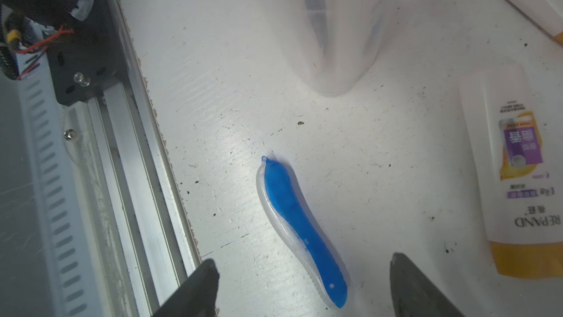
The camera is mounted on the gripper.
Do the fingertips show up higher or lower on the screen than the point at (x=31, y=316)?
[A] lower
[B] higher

B

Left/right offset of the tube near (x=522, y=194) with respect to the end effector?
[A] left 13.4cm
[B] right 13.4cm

B

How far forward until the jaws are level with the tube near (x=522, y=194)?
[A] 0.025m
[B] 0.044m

B

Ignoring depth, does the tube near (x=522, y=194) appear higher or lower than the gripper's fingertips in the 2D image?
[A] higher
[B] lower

A

